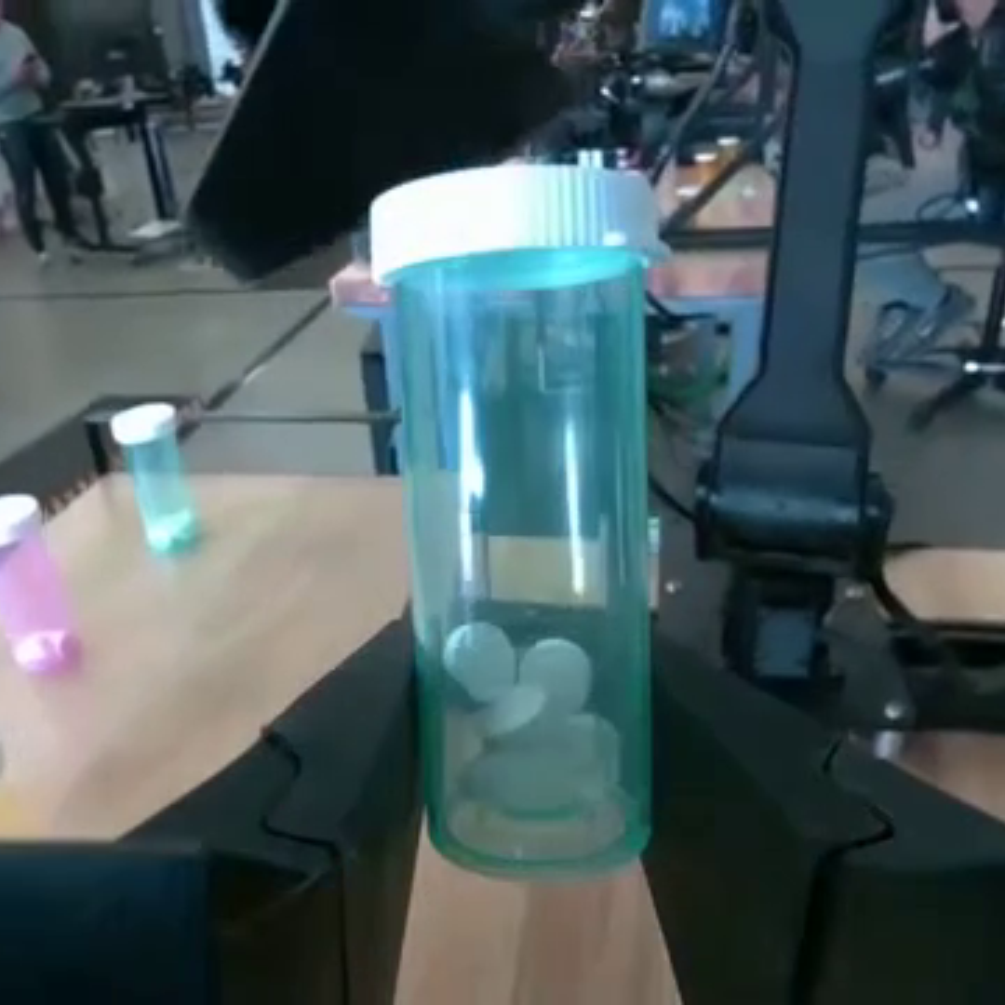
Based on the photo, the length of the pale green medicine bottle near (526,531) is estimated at 2.6 inches.
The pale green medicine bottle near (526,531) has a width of 1.0 inches.
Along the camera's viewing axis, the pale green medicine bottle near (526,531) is 3.4 inches out.
